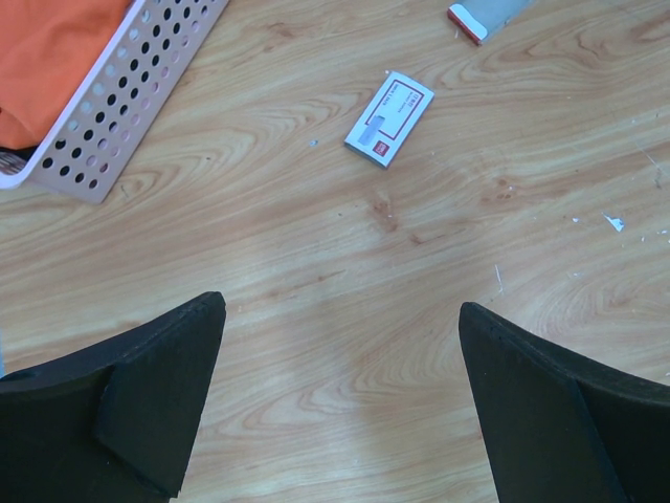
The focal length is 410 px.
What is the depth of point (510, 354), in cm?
10.2
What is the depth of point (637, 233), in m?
0.291
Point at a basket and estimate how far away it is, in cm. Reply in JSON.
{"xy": [127, 93], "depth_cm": 29.5}
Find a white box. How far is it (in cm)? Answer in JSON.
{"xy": [388, 117], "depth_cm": 30.9}
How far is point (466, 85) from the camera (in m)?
0.321
